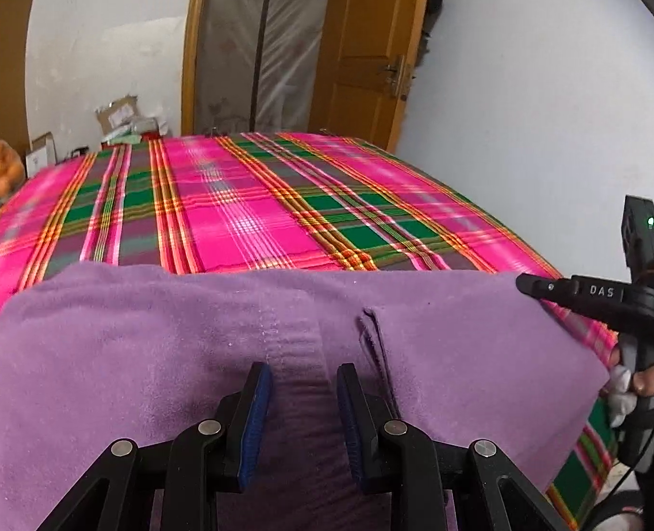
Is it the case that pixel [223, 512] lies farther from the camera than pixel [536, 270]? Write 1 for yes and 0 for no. 0
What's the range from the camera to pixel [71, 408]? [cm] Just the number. 7.9
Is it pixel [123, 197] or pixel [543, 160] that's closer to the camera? pixel [123, 197]
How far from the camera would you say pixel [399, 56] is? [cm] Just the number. 88.5
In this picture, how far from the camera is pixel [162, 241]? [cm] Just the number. 22.2
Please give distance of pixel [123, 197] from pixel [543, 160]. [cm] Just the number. 107.7
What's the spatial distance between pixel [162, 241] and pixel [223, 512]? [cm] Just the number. 21.2
